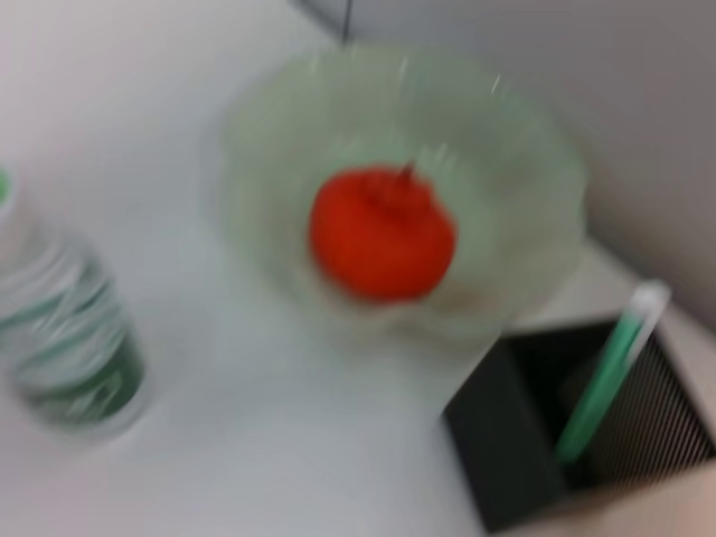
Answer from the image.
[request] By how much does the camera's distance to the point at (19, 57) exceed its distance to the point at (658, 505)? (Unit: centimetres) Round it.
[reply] 10cm
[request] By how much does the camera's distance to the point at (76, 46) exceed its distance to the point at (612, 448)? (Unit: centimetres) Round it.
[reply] 15cm
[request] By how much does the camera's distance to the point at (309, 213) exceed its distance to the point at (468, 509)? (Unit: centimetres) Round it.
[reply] 6cm
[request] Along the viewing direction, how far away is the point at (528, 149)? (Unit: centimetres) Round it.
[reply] 43cm
